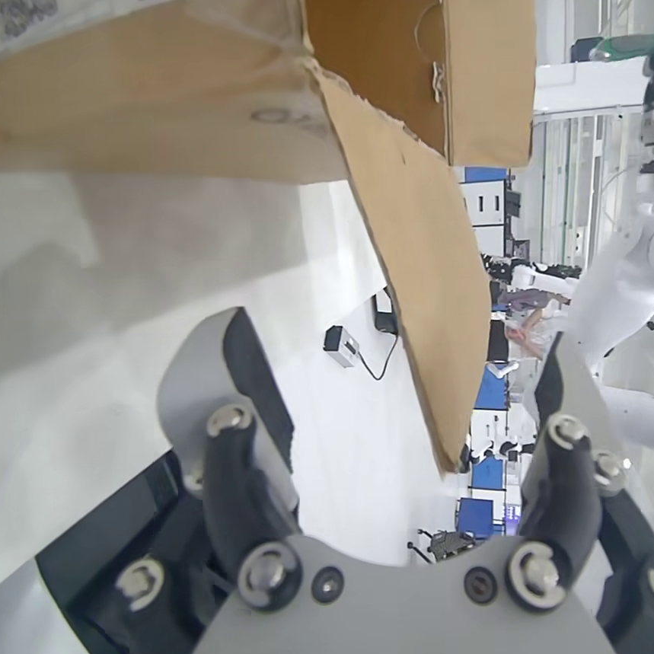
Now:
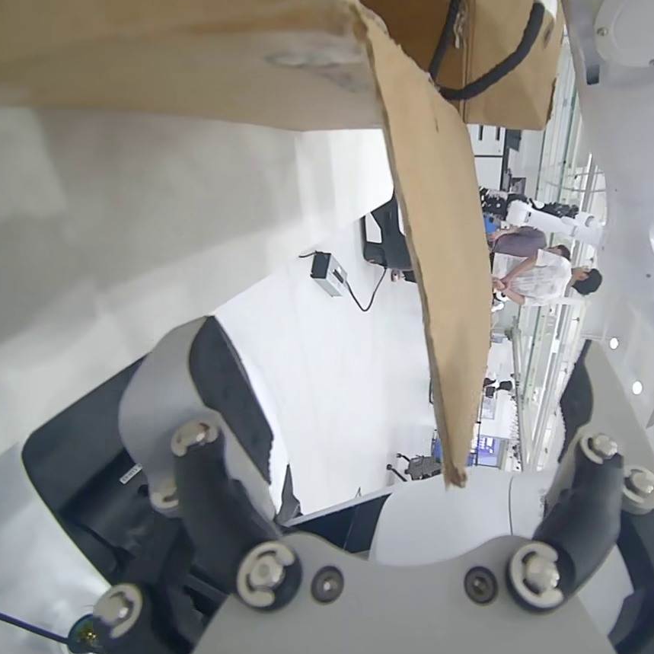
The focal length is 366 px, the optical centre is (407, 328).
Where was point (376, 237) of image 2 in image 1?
[386, 307]
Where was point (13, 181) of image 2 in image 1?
[50, 322]
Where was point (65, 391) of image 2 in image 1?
[83, 504]
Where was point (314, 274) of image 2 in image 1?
[326, 347]
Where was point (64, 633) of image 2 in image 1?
out of view
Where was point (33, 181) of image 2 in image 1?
[67, 319]
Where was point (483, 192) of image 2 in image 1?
[486, 259]
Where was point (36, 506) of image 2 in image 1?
[45, 603]
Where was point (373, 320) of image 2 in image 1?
[387, 390]
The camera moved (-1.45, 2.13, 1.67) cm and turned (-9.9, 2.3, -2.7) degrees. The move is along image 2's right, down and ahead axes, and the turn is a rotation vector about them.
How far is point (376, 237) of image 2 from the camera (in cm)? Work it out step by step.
In image 1: (386, 307)
Lens distortion: small
Corrected for the turn = (386, 307) rotated by (9.9, -2.3, 2.7) degrees = (373, 241)
Shift in y = 241 - 237 = 4 px, too small to triangulate
Estimated depth ≈ 237.2 cm
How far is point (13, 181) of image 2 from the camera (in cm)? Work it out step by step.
In image 1: (50, 322)
Lens distortion: too large to triangulate
Estimated depth ≈ 13.7 cm
